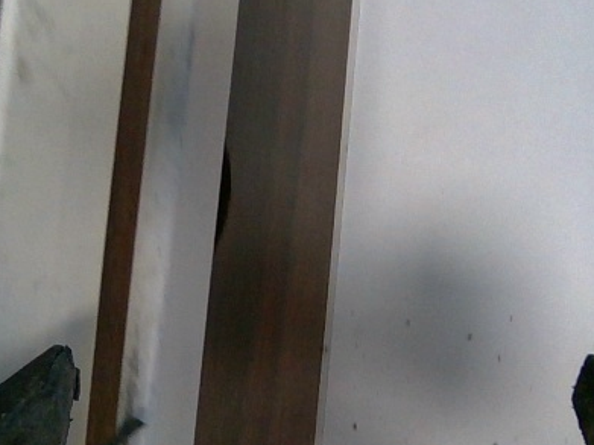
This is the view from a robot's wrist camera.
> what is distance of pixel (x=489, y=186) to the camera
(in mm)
Somewhere near 247 mm.
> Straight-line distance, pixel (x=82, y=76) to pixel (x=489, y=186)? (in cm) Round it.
~18 cm
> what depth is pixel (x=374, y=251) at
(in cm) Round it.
Its depth is about 26 cm.
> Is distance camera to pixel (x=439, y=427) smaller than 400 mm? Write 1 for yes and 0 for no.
1
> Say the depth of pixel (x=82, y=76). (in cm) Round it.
It's 11 cm away.
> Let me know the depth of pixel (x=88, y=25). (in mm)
Looks like 109 mm.
